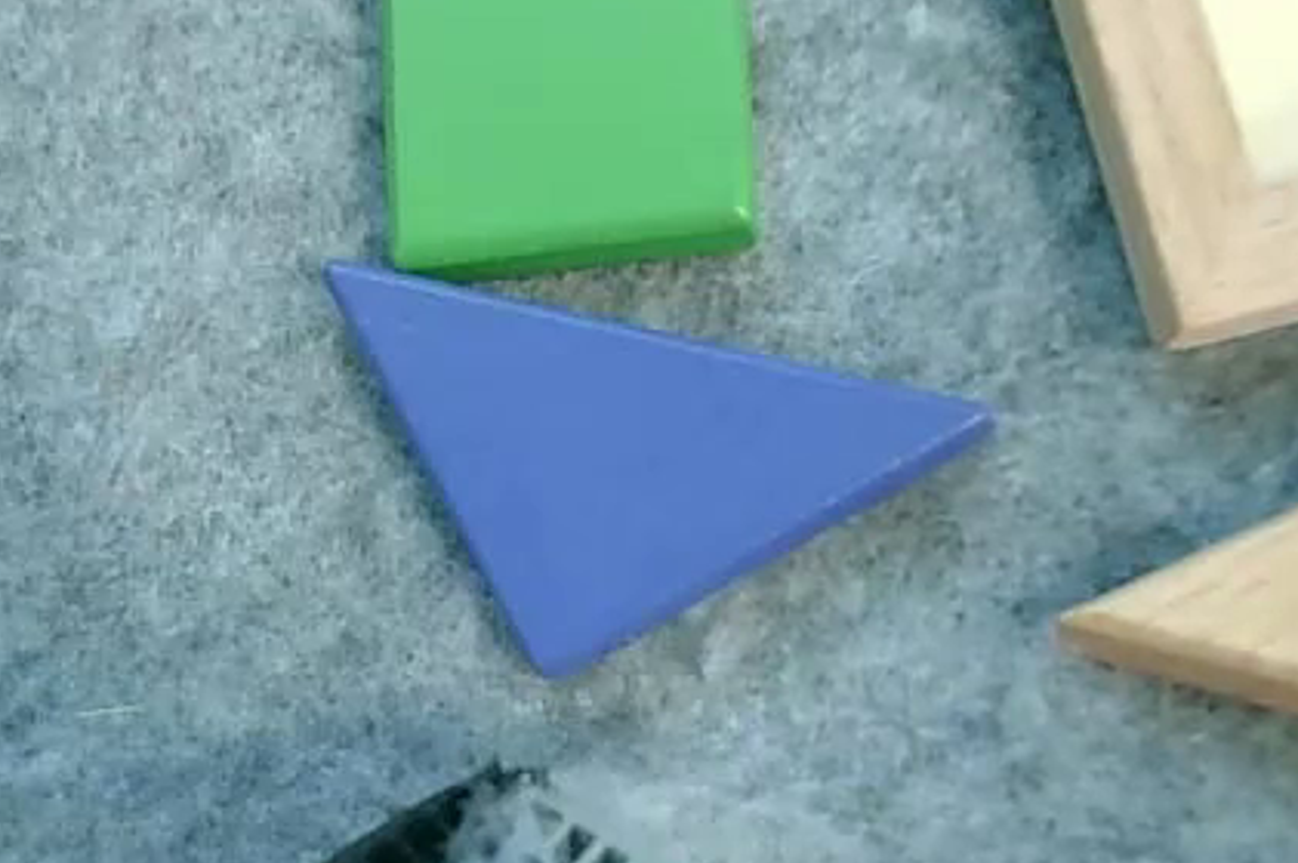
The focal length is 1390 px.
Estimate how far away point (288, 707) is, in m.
0.140
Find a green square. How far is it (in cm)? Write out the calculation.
Position in the image: (565, 32)
Opposite edges: (386, 84), (746, 64)
Size in pixels = sqrt((746 - 386)^2 + (84 - 64)^2) = 361 px
Physical size: about 3.4 cm
Depth = focal length * physical size / size in pixels = 1390 * 3.4 / 361 = 13.1 cm
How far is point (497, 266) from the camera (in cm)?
13.3
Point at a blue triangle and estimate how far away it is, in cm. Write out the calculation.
Position in the image: (621, 470)
Opposite edges: (588, 663), (662, 332)
Size in pixels = sqrt((662 - 588)^2 + (663 - 332)^2) = 339 px
Physical size: about 3.1 cm
Depth = focal length * physical size / size in pixels = 1390 * 3.1 / 339 = 12.7 cm
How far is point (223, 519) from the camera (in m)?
0.143
